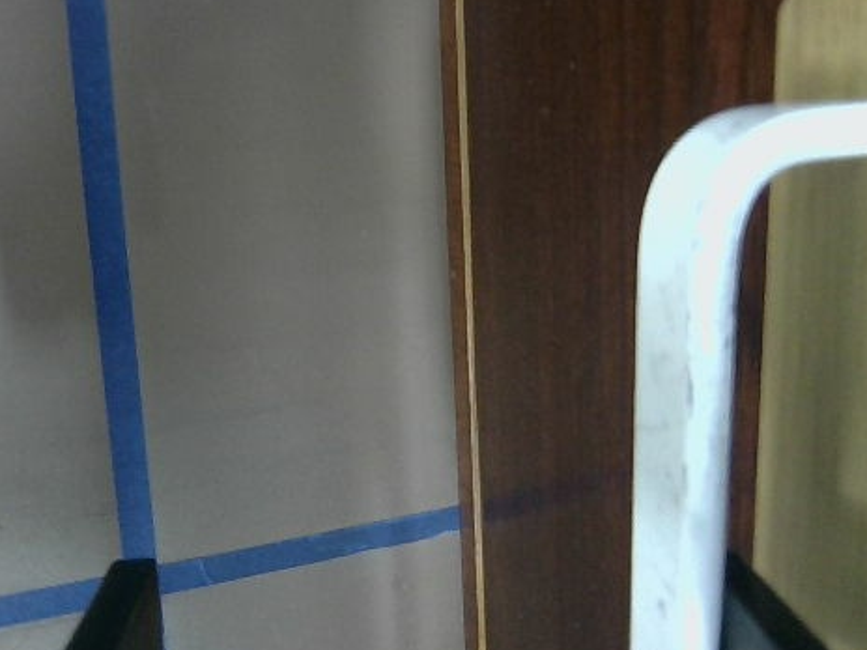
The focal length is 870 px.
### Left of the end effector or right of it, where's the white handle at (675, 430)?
right

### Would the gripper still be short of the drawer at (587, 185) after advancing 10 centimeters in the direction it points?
no

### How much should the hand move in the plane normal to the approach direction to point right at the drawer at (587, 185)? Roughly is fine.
0.04 meters right, 0.07 meters up

